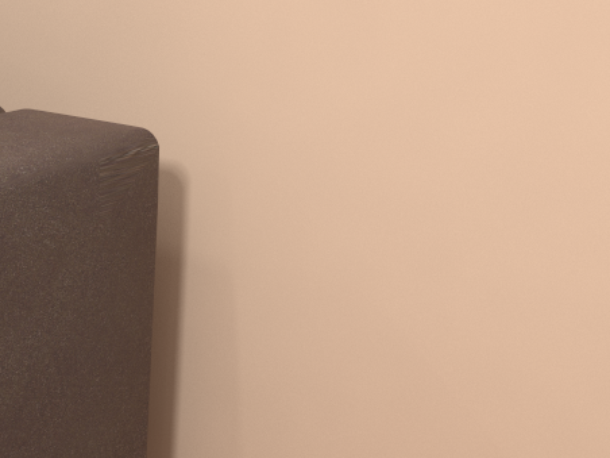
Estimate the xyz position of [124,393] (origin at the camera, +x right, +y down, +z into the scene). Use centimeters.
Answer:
(-27, 24, 176)

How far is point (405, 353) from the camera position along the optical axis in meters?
1.88

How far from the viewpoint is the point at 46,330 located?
1538mm

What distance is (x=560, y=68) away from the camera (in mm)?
1693

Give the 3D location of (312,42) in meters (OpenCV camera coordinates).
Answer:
(0.01, -0.28, 1.84)

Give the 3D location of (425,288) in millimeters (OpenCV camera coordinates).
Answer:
(185, 91, 1846)

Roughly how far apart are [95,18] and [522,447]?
0.98 m

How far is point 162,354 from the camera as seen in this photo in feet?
6.81

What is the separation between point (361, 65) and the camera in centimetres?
181

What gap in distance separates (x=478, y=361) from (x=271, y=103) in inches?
20.1

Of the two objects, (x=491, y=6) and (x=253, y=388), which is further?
(x=253, y=388)

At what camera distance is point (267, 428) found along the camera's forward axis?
2018 mm

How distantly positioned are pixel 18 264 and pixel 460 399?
2.47ft

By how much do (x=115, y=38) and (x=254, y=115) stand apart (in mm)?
280

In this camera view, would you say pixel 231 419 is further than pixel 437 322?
Yes

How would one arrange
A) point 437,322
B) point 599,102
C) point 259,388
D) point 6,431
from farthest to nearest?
point 259,388
point 437,322
point 599,102
point 6,431

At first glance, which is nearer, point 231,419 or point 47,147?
point 47,147

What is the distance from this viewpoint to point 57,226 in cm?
152

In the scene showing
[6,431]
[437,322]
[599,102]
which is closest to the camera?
[6,431]

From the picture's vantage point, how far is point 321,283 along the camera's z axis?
1.92 metres

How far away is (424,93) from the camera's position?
178cm

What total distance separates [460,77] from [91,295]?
617 millimetres

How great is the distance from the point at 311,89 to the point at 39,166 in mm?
521
